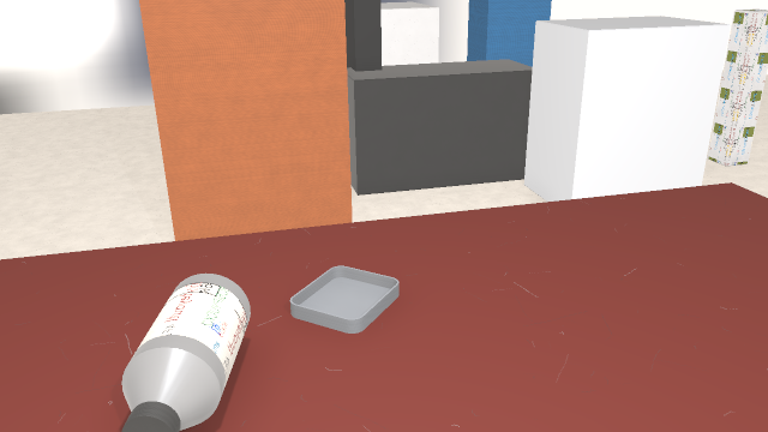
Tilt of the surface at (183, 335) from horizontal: 13 degrees
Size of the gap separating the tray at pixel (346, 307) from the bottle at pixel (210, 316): 5 cm
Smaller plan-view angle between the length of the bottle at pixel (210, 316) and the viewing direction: 0 degrees
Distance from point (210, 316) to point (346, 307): 15 cm
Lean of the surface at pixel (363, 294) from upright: 90 degrees
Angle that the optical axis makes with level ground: 22 degrees
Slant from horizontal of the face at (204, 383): 72 degrees
